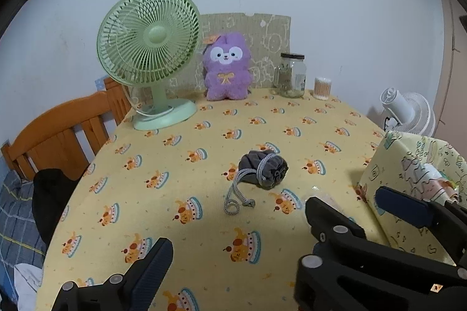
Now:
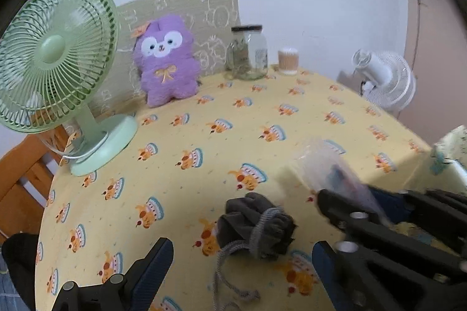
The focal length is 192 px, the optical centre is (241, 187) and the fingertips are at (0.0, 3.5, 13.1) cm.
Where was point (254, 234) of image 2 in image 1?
[260, 164]
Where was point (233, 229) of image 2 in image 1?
[250, 161]
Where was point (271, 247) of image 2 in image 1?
[269, 170]
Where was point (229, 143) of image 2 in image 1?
[261, 131]
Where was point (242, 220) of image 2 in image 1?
[256, 157]
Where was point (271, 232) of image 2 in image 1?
[271, 162]
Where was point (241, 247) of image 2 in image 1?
[251, 171]
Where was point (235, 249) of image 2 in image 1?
[246, 172]
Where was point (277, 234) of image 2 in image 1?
[274, 164]
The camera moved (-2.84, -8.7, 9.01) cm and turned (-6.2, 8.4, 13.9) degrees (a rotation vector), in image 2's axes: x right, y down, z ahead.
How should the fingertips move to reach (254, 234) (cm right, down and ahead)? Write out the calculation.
In image 1: (260, 164)
Lens distortion: small
Corrected for the turn = (260, 164) rotated by (6.2, -8.4, -13.9) degrees = (223, 142)
Disparity in y = 142 - 234 = -92 px
Pixels from centre = 142 - 187 = -45 px
Depth = (focal length × move down - pixels from centre × move ahead) / disparity = (192 × (-8.7) - (-45) × 9.01) / (-92) = (-1670.4 - (-405.45)) / (-92) = -1264.95 / (-92) = 13.7 cm
Right of the camera = (x - centre x) × depth / focal length = (254 - 241) × 13.7 / 192 = 0.9 cm
Down from the camera = (y - centre y) × depth / focal length = (234 - 187) × 13.7 / 192 = 3.4 cm
Offset = (right, down, depth) - fingertips = (0.9, 3.4, 13.7) - (0.0, 3.5, 13.1) = (0.9, -0.1, 0.6) cm
If I closed now, would that point be between the fingertips? maybe
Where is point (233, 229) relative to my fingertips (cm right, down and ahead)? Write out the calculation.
In image 1: (250, 161)
Lens distortion: small
Corrected for the turn = (250, 161) rotated by (6.2, -8.4, -13.9) degrees = (213, 141)
Disparity in y = 141 - 229 = -88 px
Pixels from centre = 141 - 187 = -46 px
Depth = (focal length × move down - pixels from centre × move ahead) / disparity = (192 × (-8.7) - (-46) × 9.01) / (-88) = (-1670.4 - (-414.46)) / (-88) = -1255.94 / (-88) = 14.3 cm
Right of the camera = (x - centre x) × depth / focal length = (233 - 241) × 14.3 / 192 = -0.6 cm
Down from the camera = (y - centre y) × depth / focal length = (229 - 187) × 14.3 / 192 = 3.1 cm
Offset = (right, down, depth) - fingertips = (-0.6, 3.1, 14.3) - (0.0, 3.5, 13.1) = (-0.6, -0.4, 1.2) cm
If I closed now, would that point be between the fingertips? maybe
